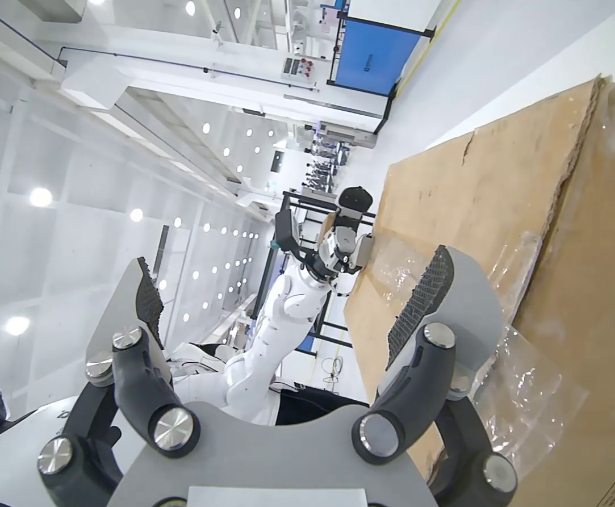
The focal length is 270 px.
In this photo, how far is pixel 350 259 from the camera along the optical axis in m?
0.443

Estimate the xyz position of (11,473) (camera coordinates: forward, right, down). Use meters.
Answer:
(0.294, -0.389, 0.294)

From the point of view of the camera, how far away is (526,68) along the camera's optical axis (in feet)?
4.323

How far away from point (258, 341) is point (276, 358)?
0.057m

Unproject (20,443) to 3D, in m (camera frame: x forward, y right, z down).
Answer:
(0.336, -0.419, 0.281)

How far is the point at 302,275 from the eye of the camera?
52.3 cm

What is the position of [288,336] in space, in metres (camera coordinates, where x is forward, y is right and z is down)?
(0.581, -0.049, 0.178)

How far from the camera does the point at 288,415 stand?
0.923 meters

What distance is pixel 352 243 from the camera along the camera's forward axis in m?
0.453

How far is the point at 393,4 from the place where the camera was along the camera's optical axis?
2.860 meters

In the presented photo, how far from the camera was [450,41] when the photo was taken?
242.0cm

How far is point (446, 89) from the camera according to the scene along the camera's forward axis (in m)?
2.304

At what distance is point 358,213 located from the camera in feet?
1.518
